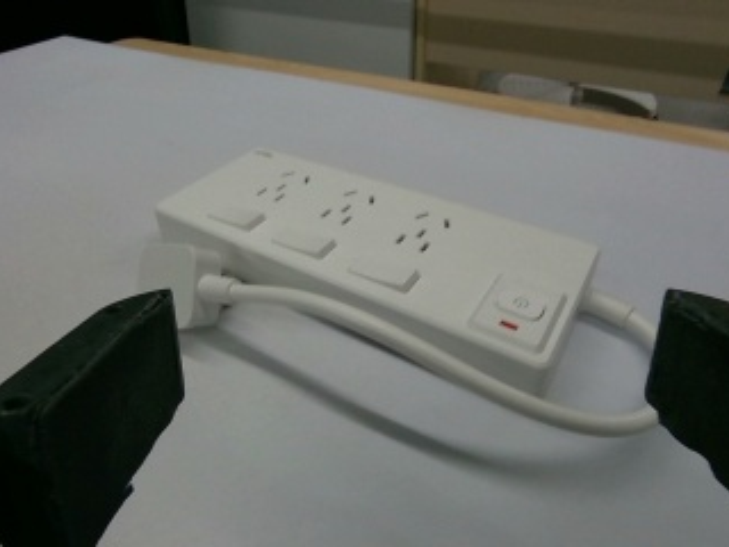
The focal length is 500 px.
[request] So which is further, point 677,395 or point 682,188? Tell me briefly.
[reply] Farther: point 682,188
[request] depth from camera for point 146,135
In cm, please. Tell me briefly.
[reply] 39.7 cm.
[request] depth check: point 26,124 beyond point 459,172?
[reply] Yes
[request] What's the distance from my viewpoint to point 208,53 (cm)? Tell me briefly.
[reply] Close to 64.0 cm.
